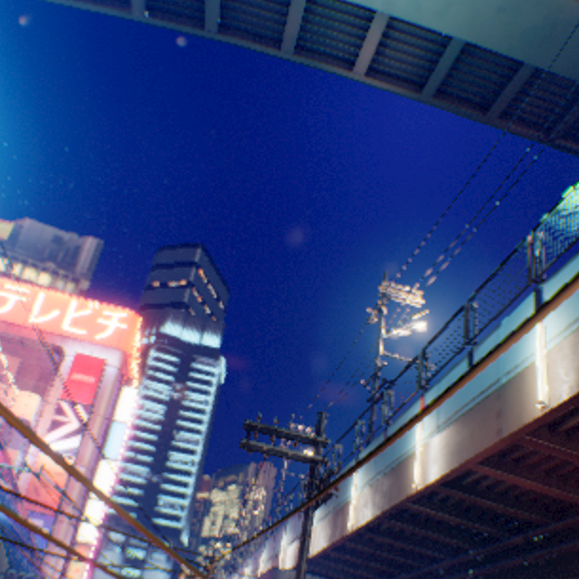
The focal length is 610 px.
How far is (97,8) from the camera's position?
74.9 feet

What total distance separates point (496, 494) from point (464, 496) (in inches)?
34.7

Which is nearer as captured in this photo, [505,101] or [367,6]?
[367,6]

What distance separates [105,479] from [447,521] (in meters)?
38.8

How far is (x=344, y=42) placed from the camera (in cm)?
2289

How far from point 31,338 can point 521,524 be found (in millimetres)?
43202

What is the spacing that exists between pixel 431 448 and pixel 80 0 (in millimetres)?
19543

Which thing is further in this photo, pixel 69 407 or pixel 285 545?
pixel 69 407

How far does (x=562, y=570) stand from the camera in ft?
43.9

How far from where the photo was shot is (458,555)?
17.5 metres

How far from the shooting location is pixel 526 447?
11904mm

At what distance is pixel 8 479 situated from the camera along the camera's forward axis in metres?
35.5

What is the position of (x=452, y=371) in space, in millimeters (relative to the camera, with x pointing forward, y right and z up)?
(14199, 3819, -2020)

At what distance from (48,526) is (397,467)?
36.0m

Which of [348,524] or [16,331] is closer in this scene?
[348,524]

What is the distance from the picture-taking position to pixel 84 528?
148ft

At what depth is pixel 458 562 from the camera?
1800cm

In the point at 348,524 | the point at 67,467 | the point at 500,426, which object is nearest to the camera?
the point at 67,467

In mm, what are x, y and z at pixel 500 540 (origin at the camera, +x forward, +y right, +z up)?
(16225, 5878, -7072)

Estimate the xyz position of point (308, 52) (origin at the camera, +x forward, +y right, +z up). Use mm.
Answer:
(23436, 648, 8284)

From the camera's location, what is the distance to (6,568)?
22.9 metres

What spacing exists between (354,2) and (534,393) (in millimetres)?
14016

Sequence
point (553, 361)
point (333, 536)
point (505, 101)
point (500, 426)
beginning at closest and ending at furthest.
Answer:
1. point (553, 361)
2. point (500, 426)
3. point (333, 536)
4. point (505, 101)
